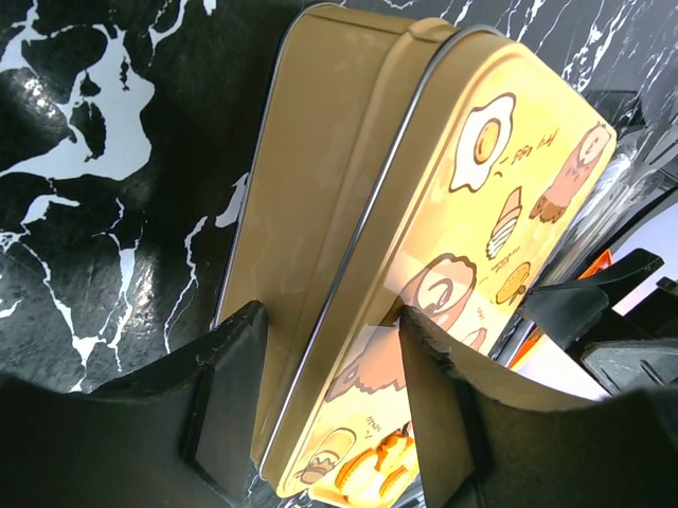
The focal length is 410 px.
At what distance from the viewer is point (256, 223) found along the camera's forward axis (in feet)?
0.444

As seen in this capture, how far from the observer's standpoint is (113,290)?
136mm

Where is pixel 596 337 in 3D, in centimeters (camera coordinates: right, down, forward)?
(19.8, 6.1, 31.6)

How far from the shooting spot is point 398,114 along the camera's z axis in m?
0.100

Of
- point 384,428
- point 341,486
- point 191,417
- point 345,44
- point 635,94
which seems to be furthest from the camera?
point 635,94

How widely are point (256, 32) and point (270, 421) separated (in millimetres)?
131

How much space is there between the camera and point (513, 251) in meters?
0.189

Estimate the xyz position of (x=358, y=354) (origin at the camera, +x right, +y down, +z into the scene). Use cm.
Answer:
(0.6, 3.1, 13.2)

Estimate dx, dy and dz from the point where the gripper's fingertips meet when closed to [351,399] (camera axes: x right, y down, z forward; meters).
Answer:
(0.006, 0.033, 0.002)

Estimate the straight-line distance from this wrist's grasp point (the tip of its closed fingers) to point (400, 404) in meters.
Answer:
0.080

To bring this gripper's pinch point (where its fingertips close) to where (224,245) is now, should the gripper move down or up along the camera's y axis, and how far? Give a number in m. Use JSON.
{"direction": "up", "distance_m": 0.024}

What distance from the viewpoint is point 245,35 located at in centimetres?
12.5

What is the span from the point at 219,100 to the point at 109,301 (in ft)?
0.248

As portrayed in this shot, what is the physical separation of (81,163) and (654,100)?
646 mm

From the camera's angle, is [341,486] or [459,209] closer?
[459,209]

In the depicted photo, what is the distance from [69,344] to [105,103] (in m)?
0.079

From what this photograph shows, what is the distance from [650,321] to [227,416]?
332 mm

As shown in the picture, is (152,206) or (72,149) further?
(152,206)

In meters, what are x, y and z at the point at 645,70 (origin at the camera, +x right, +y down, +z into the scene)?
(0.322, -0.198, 0.431)

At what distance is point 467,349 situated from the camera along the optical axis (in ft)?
0.321

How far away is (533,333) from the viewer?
0.601 meters

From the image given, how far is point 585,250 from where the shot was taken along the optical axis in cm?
49.2

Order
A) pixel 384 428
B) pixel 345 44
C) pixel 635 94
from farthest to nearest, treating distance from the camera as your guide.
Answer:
pixel 635 94 → pixel 384 428 → pixel 345 44

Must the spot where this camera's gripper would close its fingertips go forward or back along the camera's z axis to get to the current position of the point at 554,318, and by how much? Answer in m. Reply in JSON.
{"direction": "forward", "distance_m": 0.159}

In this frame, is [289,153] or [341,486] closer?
[289,153]

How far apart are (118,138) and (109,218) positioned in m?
0.025

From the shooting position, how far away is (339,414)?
0.153m
